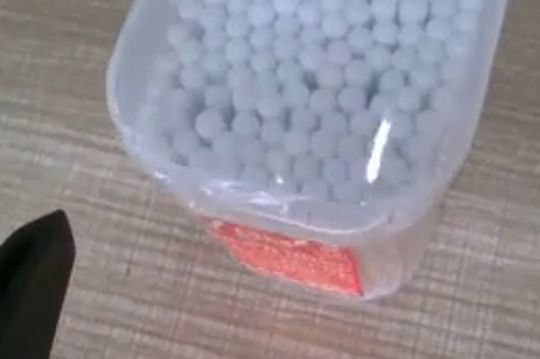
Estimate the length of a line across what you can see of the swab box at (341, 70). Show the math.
Actual size ≈ 6.0 cm
Edges: (128, 19), (483, 105)
Size in the image = √((483 − 128)² + (105 − 19)²) = 365 px
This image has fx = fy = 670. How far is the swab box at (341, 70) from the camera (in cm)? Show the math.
Distance = focal length × actual size ÷ size in the image = 670 × 6.0 ÷ 365 = 11.0 cm
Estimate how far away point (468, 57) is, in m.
0.107
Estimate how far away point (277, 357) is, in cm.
17.2
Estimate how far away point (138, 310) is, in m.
0.179
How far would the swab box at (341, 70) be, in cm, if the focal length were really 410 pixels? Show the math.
Distance = focal length × actual size ÷ size in the image = 410 × 6.0 ÷ 365 = 6.7 cm
